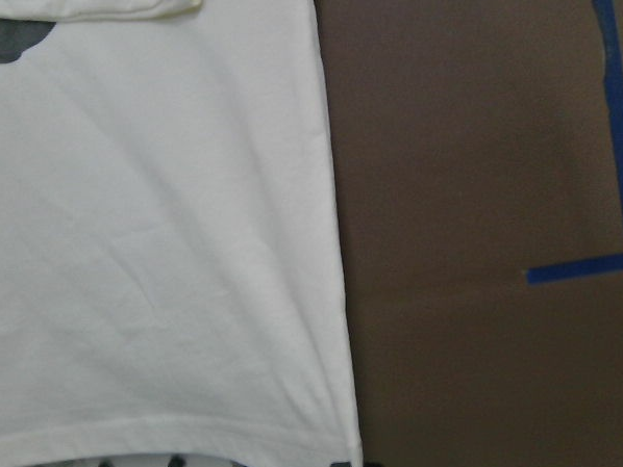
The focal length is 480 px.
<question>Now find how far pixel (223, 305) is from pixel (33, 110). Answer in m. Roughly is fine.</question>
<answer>Around 0.18 meters.</answer>
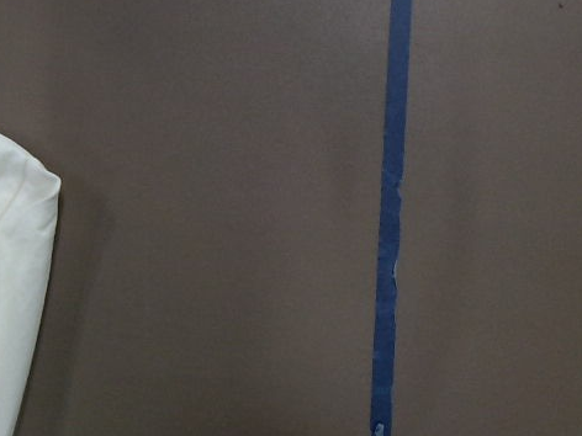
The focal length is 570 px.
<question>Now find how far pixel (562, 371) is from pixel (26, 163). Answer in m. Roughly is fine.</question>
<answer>Around 0.27 meters.</answer>
